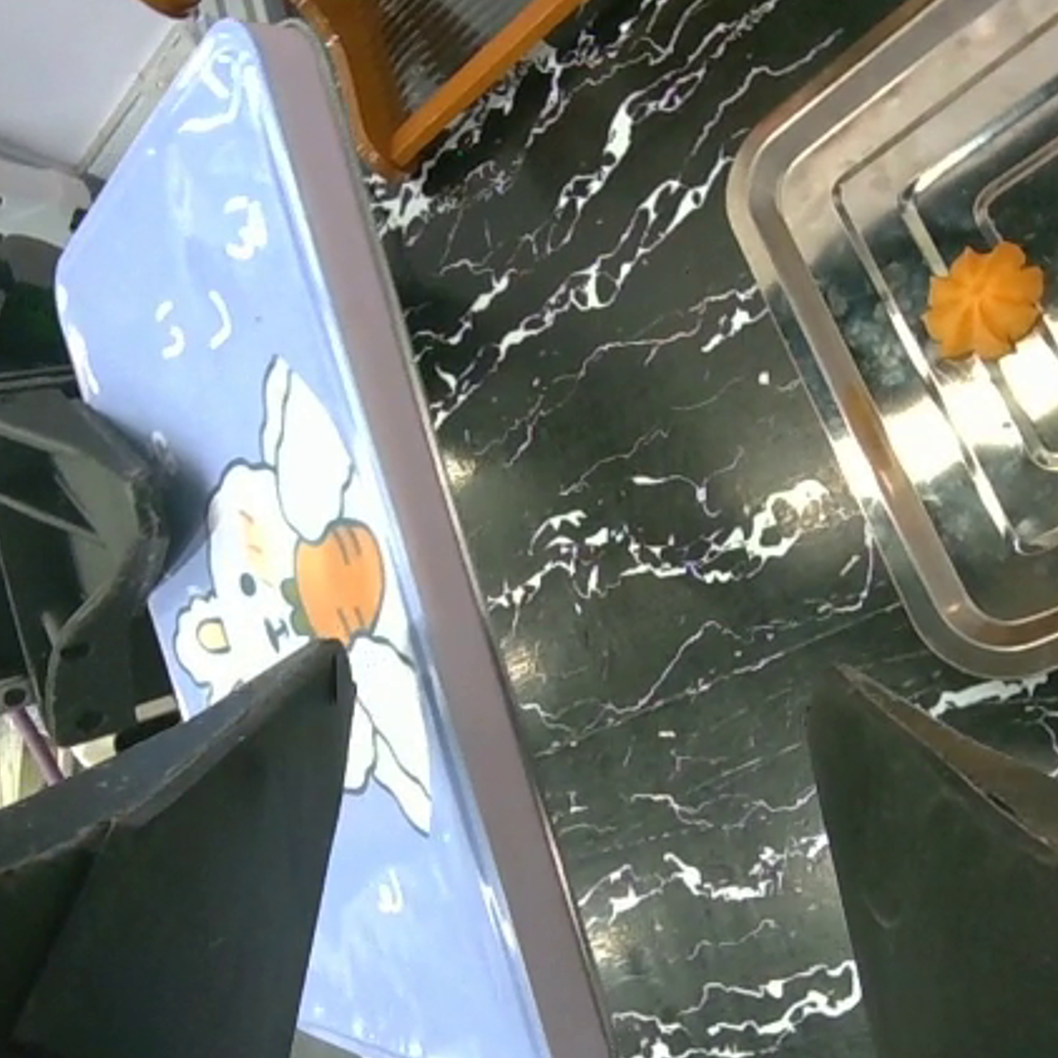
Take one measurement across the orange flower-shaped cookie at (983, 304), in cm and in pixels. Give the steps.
True size ≈ 3.7 cm
Edge pixels: (950, 267), (1016, 340)
Size in pixels = √((1016 − 950)² + (340 − 267)²) = 98 px
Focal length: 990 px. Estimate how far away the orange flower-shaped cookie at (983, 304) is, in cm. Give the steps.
Depth = focal length × true size ÷ size in pixels = 990 × 3.7 ÷ 98 = 37.4 cm
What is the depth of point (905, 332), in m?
0.390
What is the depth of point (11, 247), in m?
0.360
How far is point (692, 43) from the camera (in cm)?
46.7
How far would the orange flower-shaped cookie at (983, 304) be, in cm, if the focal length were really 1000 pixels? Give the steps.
Depth = focal length × true size ÷ size in pixels = 1000 × 3.7 ÷ 98 = 37.8 cm
